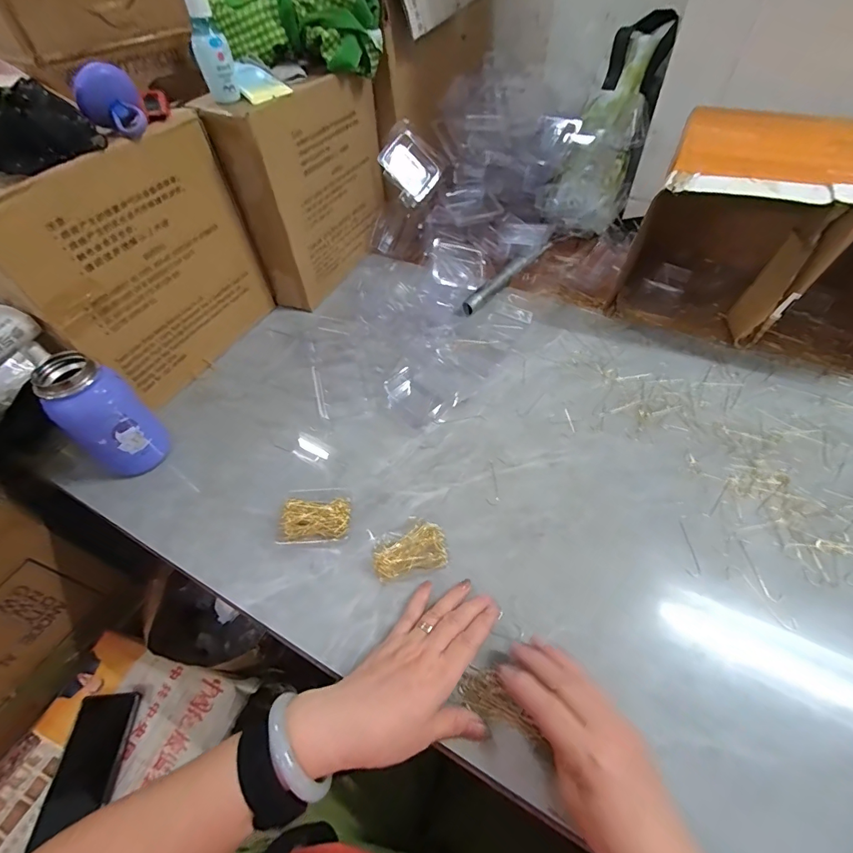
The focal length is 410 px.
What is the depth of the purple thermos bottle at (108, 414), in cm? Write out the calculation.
Opposite edges: (44, 361), (158, 466)
Physical size ≈ 17.1 cm
Apparent size = √((158 - 44)² + (466 - 361)²) = 155 px
Distance from the camera = focal length · physical size / apparent size = 410 · 17.1 / 155 = 45.2 cm
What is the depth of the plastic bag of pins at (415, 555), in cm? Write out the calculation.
Opposite edges: (372, 559), (446, 540)
Physical size ≈ 7.6 cm
Apparent size = √((446 - 372)² + (559 - 540)²) = 76 px
Distance from the camera = focal length · physical size / apparent size = 410 · 7.6 / 76 = 41.0 cm
